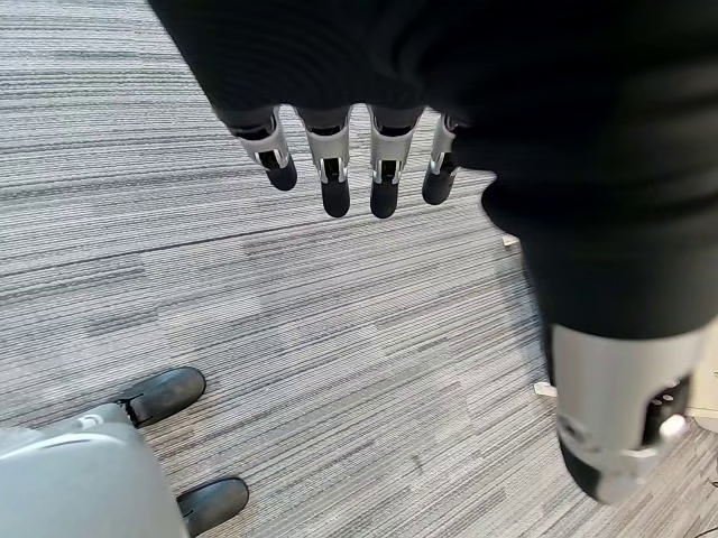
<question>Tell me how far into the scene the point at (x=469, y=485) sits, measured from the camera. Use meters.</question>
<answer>Somewhere near 0.739 meters.</answer>
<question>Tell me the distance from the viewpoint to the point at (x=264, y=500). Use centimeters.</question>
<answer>Estimated at 55.9 centimeters.</answer>
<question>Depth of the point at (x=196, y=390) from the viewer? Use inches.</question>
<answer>I'd say 20.7 inches.</answer>
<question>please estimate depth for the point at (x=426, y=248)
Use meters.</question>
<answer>Around 0.763 meters.</answer>
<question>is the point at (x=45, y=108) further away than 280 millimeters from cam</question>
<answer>yes</answer>
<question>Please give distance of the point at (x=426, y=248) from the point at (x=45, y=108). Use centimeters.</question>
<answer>roughly 66.6 centimeters</answer>
